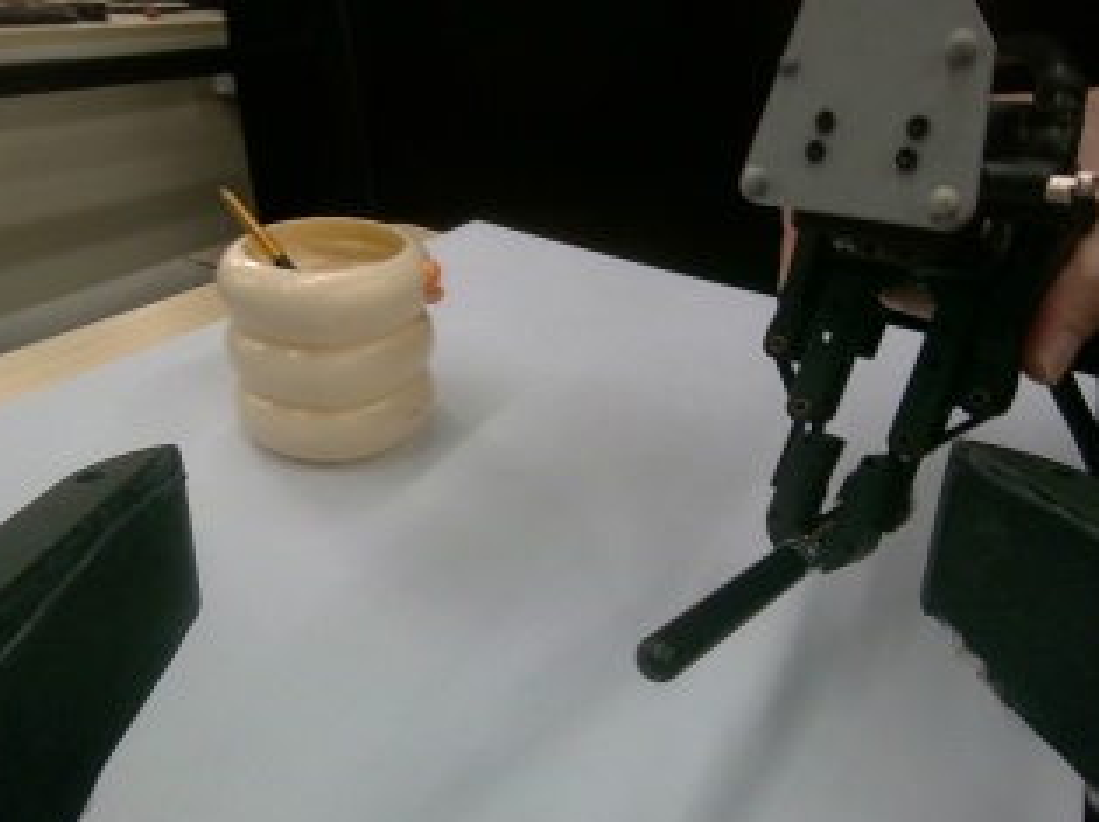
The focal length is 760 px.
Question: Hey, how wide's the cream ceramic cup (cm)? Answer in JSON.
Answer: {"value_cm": 9.6}

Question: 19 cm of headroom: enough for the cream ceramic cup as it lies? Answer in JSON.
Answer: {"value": true}

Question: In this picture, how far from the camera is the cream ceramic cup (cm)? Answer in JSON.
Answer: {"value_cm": 34.6}

